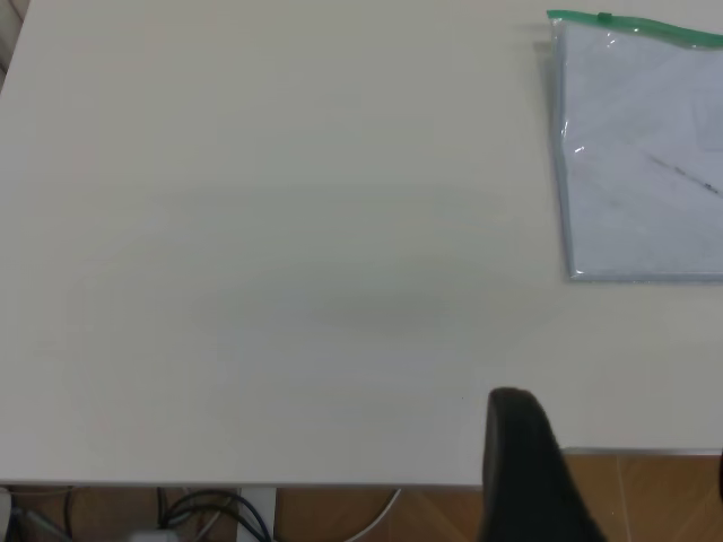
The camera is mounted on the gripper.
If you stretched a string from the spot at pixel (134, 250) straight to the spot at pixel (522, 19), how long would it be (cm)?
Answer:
About 38.0cm
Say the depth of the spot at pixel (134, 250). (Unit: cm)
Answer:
About 51.1cm
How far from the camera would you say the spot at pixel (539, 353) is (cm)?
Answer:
About 47.6cm
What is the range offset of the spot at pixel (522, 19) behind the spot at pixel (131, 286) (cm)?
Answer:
About 10.9cm
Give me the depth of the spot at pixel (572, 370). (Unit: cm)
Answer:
About 47.1cm
